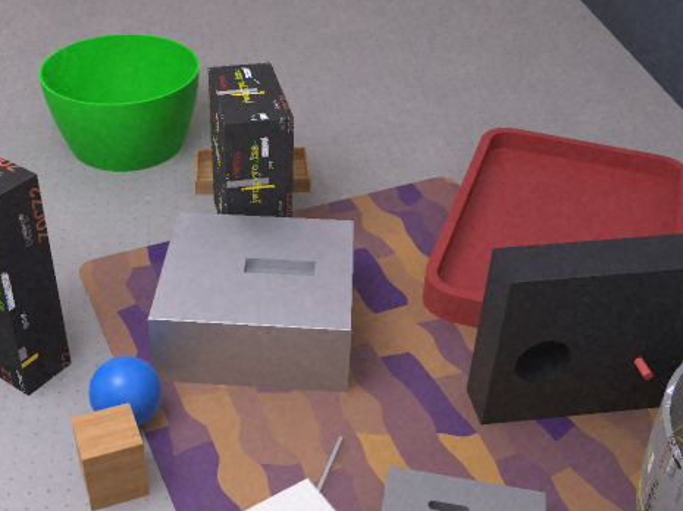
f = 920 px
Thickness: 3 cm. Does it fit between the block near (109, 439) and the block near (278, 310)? yes
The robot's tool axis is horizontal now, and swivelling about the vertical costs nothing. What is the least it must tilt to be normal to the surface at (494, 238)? 90°
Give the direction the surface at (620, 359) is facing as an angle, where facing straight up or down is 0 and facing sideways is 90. 90°
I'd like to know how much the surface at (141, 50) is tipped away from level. 82°
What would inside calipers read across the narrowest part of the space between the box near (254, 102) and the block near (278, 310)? 1 cm
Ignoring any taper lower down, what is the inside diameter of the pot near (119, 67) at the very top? 13 cm
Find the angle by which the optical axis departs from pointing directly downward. 53°
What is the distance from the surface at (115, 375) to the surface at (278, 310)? 10 cm
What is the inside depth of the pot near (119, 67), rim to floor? 7 cm
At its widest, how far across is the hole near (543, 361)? 3 cm
